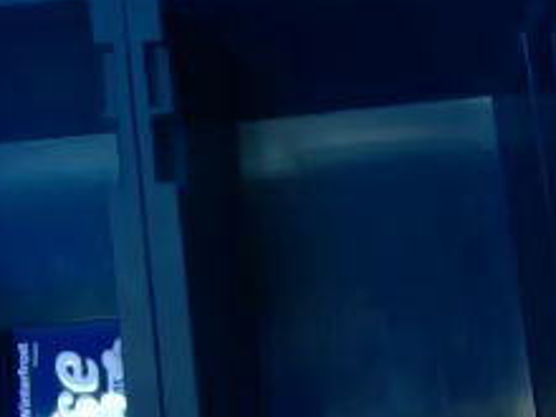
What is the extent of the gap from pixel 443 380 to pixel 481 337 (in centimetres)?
1.7

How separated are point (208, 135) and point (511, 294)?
0.323 feet

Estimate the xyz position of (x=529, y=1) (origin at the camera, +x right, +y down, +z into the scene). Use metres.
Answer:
(0.060, -0.050, 0.196)

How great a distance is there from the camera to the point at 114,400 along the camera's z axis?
0.728ft

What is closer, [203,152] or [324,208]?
[203,152]

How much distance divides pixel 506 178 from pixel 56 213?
5.25 inches

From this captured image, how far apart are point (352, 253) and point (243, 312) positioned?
0.039 m

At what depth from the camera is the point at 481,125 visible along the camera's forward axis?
9.96 inches

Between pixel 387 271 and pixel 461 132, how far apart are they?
49 mm

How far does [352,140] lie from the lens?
256 mm

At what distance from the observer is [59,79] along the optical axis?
22.3 cm

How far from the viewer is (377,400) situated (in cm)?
23.9

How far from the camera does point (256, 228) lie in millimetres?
253

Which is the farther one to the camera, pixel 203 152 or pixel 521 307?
pixel 521 307

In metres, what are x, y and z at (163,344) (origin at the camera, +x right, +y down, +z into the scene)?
(-0.022, 0.027, 0.169)

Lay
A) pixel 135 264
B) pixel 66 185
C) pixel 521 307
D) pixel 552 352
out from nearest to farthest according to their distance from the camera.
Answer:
pixel 135 264 → pixel 552 352 → pixel 521 307 → pixel 66 185

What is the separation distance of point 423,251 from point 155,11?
0.107 m

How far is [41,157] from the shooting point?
0.262 metres

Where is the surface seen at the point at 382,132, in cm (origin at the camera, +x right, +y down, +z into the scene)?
(3.3, -2.3, 25.6)

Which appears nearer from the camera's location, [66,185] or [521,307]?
[521,307]

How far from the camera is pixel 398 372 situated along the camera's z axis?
0.240m

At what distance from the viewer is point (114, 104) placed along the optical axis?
18.1 centimetres

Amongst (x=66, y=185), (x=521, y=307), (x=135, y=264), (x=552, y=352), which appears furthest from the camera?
(x=66, y=185)
